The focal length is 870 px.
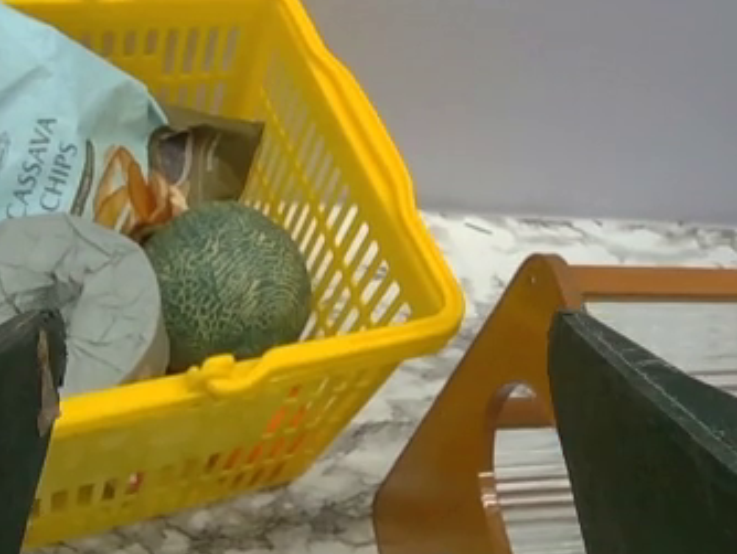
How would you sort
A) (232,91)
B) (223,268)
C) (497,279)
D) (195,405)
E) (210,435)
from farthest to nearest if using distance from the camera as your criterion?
(497,279) > (232,91) > (223,268) > (210,435) > (195,405)

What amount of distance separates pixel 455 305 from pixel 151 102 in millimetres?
266

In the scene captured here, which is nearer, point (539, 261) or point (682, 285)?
point (539, 261)

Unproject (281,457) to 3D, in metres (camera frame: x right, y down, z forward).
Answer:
(-0.059, 0.120, 0.586)

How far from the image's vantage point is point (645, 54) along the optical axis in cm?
77.4

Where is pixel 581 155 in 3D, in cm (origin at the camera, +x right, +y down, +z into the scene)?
(21.4, -12.3, 87.1)

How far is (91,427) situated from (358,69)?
0.429m

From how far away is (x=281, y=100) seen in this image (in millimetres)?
629

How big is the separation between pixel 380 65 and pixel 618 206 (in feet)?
1.182

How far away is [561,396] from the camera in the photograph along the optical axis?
143mm

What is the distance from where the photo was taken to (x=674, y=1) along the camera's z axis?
732mm

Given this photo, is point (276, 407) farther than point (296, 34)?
No

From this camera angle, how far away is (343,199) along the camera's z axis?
59.0 cm

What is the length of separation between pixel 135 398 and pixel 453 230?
518mm

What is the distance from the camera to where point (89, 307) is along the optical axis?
0.420 metres

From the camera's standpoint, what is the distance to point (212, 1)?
23.57 inches

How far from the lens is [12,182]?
0.502m
